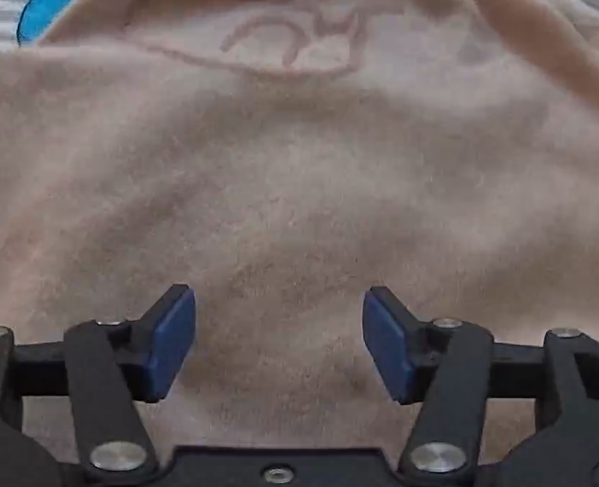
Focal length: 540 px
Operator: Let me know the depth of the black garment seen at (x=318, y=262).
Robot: black garment not found
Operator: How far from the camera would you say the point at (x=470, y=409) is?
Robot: 7.3 centimeters
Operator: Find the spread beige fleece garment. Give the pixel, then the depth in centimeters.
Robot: (x=277, y=156), 22.1 centimeters
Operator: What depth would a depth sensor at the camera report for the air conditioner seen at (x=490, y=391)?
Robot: no air conditioner in this image
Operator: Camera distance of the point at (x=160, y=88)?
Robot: 22.4 centimeters
